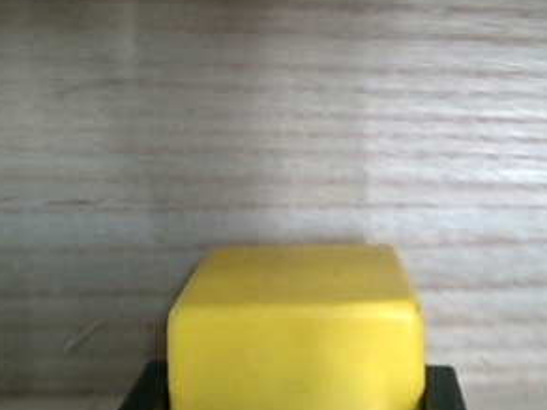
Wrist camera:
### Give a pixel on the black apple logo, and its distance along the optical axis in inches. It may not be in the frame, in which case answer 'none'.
none

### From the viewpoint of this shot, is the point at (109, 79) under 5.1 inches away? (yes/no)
no

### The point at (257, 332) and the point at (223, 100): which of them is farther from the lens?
the point at (223, 100)

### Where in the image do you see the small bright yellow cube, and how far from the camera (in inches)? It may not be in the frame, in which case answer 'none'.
(295, 392), 5.7 inches

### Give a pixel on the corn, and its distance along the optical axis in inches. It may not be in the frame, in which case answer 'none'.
none

